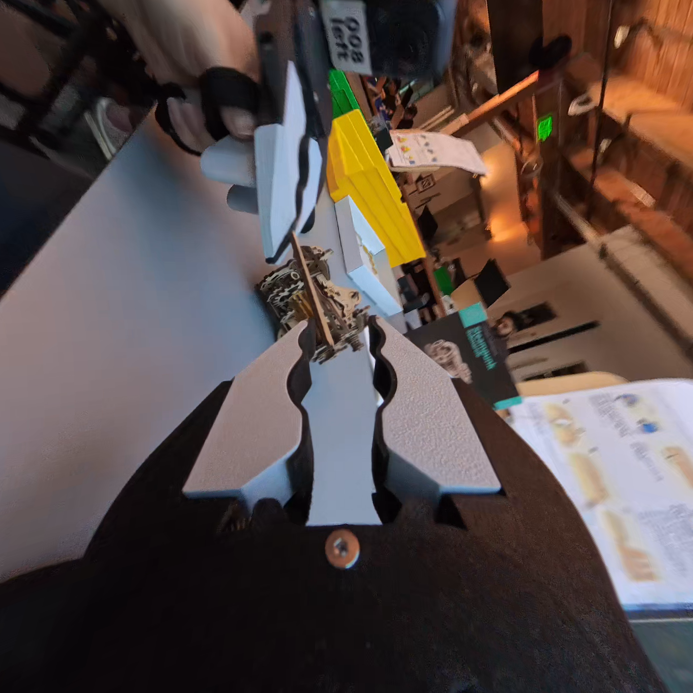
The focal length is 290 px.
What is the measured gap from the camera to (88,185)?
163mm

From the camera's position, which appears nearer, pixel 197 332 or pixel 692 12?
pixel 197 332

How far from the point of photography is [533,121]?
469.8 cm

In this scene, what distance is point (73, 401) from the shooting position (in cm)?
12.3

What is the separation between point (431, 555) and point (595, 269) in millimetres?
5875

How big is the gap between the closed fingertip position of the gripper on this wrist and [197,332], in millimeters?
102

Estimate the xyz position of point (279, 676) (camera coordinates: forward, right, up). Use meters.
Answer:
(0.038, -0.009, -0.043)

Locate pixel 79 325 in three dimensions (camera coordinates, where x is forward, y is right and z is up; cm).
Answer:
(13.5, -12.4, 1.0)

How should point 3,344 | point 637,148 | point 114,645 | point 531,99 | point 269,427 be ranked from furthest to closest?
point 531,99, point 637,148, point 3,344, point 269,427, point 114,645

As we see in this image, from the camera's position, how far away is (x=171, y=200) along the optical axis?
0.690 feet

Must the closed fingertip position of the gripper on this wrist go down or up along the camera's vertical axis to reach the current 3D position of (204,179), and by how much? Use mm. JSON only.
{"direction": "up", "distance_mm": 132}

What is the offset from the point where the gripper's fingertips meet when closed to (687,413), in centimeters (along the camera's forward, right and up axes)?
(31.9, 55.6, -12.2)

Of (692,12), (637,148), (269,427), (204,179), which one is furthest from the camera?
(637,148)

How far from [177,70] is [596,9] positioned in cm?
575.7

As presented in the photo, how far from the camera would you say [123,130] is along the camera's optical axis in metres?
0.933

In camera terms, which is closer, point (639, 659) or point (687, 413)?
point (639, 659)

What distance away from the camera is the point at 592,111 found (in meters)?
3.900

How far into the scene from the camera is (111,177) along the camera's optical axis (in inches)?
6.89

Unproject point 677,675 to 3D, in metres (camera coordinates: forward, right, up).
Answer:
(0.794, 0.904, -0.898)

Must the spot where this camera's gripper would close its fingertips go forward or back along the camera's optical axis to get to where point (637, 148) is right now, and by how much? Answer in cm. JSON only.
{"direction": "forward", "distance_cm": 349.0}

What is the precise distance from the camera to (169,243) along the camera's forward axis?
0.194 m

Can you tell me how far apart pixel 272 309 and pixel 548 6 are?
19.702 ft

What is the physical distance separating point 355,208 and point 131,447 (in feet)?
1.856

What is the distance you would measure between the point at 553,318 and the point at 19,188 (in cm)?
549.5

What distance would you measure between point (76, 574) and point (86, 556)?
0.066m

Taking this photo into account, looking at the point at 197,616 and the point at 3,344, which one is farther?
the point at 3,344

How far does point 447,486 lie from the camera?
0.209 feet
